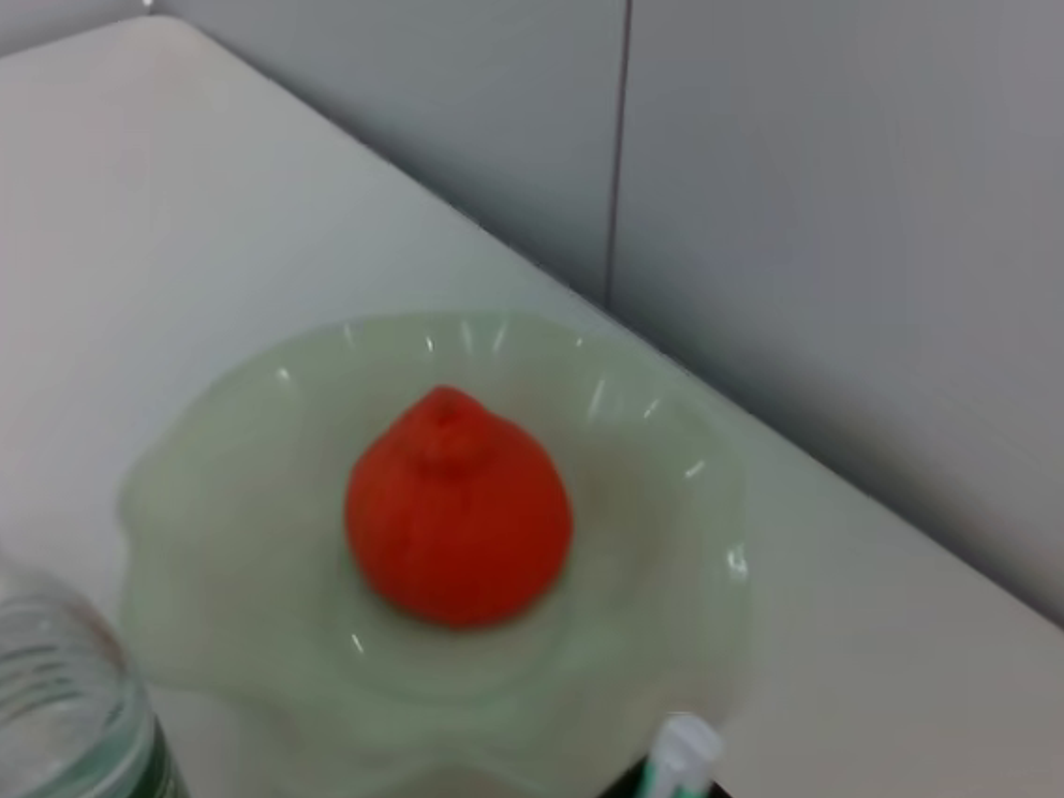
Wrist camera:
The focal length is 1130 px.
Input: After a horizontal flip of this frame, like a selfie preview, where would the fruit plate at (358, 697) appear: left or right?
Output: right
Input: Does the right half of the photo contain less or more of the fruit plate at (358, 697) than the left half?
Output: less
